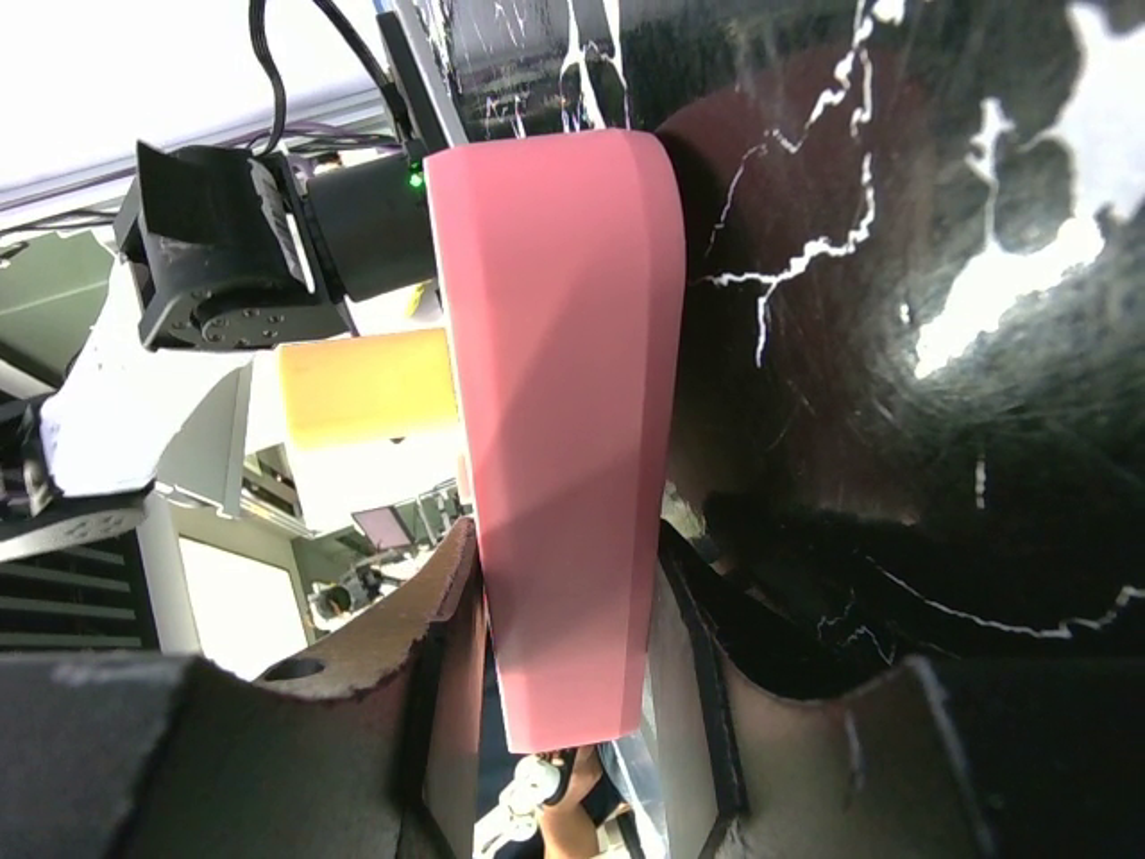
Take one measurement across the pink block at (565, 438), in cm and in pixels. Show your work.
Real span ≈ 2.8 cm
Opposite edges: (469, 452), (667, 425)
Span in pixels = √((667 - 469)² + (452 - 425)²) = 200 px
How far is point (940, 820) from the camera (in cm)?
3.5
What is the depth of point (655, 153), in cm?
8.4
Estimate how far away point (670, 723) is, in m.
0.106
